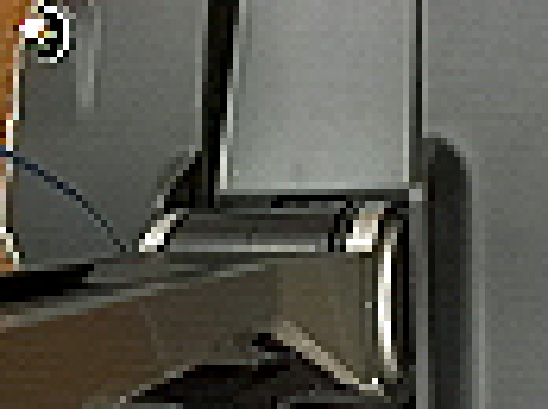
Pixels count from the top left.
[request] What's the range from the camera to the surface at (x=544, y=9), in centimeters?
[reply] 38.6 centimeters
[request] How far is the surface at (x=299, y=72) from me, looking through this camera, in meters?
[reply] 0.502 meters
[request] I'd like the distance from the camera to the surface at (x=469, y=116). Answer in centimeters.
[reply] 39.7 centimeters
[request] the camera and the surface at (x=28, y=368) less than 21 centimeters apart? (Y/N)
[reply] Y
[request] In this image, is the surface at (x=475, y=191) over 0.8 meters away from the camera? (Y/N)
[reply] N
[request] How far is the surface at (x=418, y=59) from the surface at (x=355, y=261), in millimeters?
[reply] 214 millimeters
